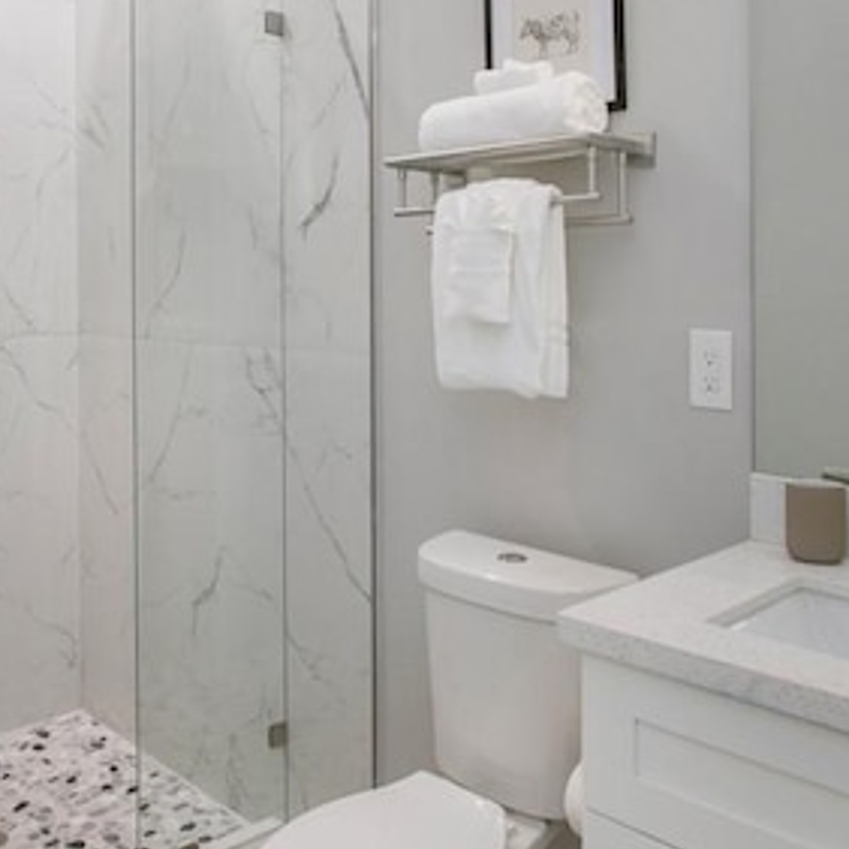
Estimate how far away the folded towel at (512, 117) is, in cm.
156.2
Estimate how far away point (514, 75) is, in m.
1.604
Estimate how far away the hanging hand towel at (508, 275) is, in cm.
159.9
